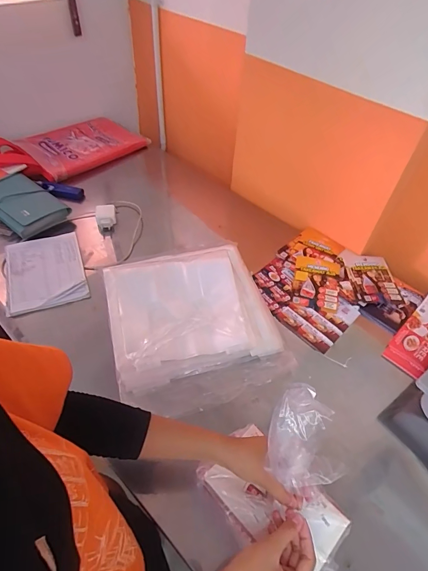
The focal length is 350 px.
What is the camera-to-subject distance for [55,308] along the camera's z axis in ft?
2.460

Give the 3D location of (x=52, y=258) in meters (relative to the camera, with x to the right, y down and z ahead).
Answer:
(-0.384, -0.065, 0.827)

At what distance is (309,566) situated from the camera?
396 mm

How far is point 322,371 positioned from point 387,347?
0.157 metres

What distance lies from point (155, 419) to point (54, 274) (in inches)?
19.30

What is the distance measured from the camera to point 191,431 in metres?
0.451

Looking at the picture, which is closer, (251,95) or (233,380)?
(233,380)

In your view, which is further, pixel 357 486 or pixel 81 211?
pixel 81 211

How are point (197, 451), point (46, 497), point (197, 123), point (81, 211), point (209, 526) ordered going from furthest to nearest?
point (197, 123) → point (81, 211) → point (209, 526) → point (197, 451) → point (46, 497)

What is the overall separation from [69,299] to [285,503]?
1.870 feet

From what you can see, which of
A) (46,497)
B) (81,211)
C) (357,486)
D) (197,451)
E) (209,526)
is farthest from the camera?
(81,211)

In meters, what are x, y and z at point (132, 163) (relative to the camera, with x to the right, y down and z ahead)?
(-0.271, -0.406, 1.163)

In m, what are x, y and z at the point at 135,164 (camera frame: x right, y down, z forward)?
(-0.263, -0.405, 1.172)

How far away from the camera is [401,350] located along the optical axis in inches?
28.04

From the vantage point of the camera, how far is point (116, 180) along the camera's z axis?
115.3 cm

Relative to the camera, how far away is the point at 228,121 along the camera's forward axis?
4.206ft

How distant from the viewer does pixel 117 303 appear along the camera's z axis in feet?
2.361

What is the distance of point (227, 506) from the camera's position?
1.544ft

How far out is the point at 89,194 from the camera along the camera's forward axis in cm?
105.2

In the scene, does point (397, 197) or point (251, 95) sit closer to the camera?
point (397, 197)

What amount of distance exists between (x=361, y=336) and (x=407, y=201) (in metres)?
0.324

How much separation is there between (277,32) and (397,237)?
0.681 m

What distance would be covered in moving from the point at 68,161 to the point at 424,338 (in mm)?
1093
